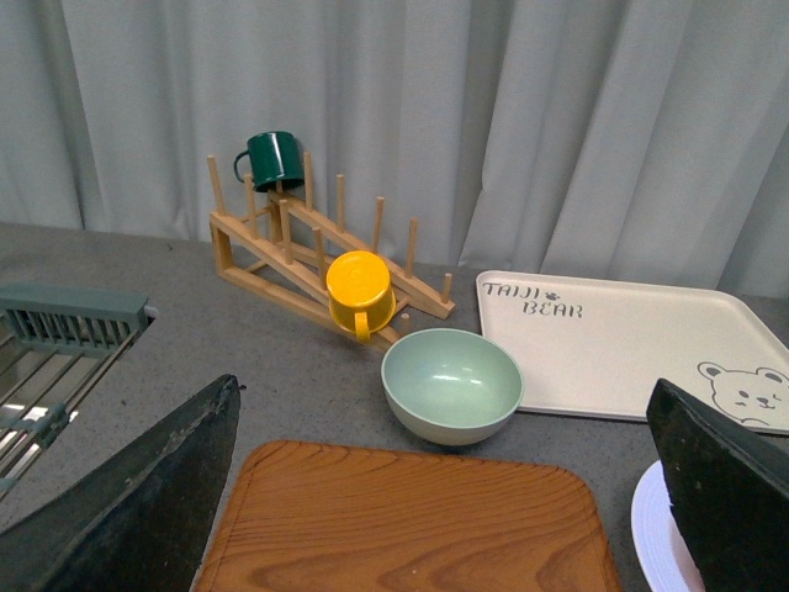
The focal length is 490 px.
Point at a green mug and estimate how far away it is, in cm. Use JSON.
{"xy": [273, 151], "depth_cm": 67.2}
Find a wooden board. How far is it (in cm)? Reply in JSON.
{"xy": [322, 517], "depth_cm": 38.8}
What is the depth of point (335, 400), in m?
0.512
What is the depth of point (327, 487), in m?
0.411
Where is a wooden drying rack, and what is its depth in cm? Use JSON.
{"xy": [286, 259], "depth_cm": 60.6}
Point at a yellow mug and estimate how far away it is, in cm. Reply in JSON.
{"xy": [363, 302], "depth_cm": 50.4}
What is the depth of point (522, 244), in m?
0.745
